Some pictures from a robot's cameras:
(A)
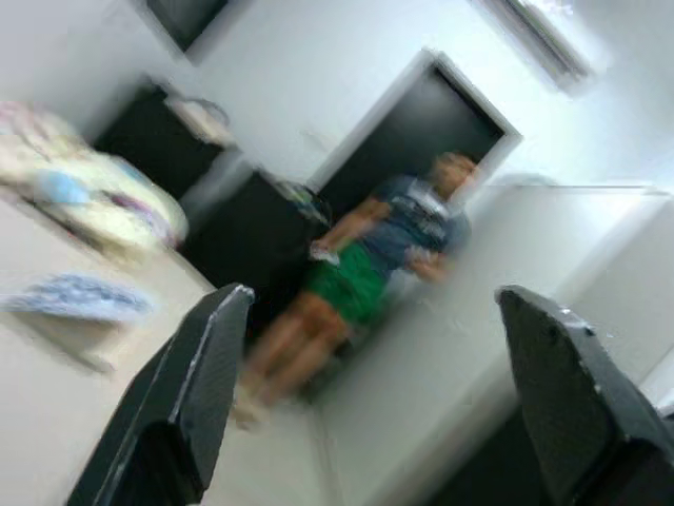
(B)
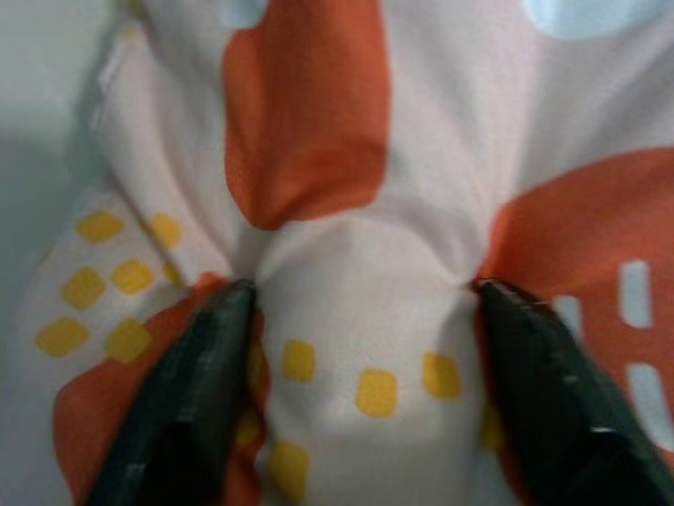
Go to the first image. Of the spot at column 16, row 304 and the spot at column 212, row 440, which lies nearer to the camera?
The spot at column 212, row 440 is closer.

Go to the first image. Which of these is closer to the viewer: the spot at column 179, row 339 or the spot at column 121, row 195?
the spot at column 179, row 339

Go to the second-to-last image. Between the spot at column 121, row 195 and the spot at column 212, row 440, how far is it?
My estimate is 46.2 in.

